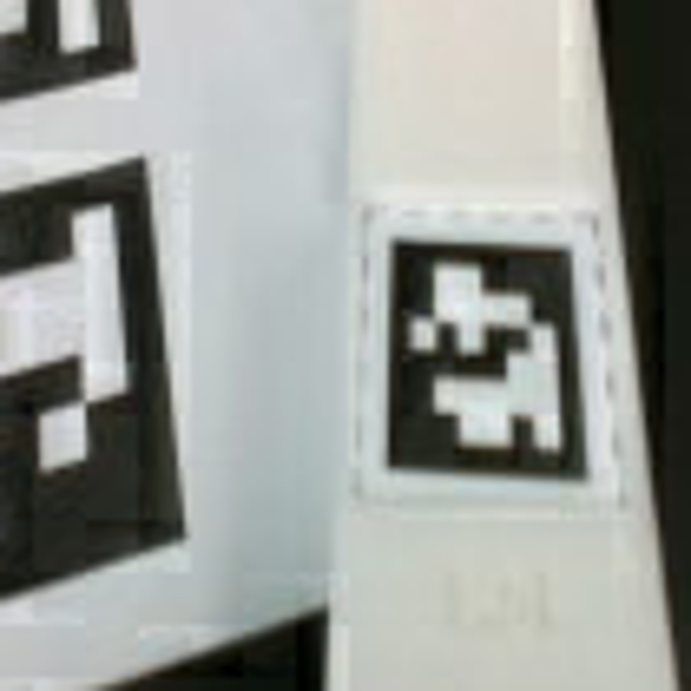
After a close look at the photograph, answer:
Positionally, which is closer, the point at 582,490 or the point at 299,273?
the point at 582,490

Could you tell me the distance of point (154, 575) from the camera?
13.5cm

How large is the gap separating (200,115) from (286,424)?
0.148 ft

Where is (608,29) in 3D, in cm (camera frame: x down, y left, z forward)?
(-3.1, -4.7, 18.6)

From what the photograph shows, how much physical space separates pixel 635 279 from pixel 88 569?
84 millimetres

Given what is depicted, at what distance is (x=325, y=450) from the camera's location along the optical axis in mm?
144

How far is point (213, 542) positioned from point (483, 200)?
45 millimetres

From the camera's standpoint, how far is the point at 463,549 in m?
0.097

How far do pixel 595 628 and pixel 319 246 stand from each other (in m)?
0.078

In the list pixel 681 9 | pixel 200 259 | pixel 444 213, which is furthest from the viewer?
pixel 681 9

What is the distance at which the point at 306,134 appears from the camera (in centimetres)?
17.5

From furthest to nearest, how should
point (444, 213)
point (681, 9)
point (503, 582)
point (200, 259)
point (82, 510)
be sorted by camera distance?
point (681, 9), point (200, 259), point (82, 510), point (444, 213), point (503, 582)

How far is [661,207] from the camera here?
0.540 feet

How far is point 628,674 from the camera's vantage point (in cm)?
9.1

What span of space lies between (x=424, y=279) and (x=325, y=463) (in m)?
0.034

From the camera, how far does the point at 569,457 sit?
4.01 inches

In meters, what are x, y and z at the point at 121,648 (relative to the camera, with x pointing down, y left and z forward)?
(0.021, 0.028, 0.130)

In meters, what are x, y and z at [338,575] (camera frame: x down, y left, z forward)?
(0.012, 0.001, 0.096)

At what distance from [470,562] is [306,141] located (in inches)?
3.34

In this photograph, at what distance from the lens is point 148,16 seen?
190 mm

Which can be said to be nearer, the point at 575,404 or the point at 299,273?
the point at 575,404

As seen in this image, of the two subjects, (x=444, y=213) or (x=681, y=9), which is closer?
(x=444, y=213)

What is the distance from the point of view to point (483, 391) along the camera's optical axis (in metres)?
0.106
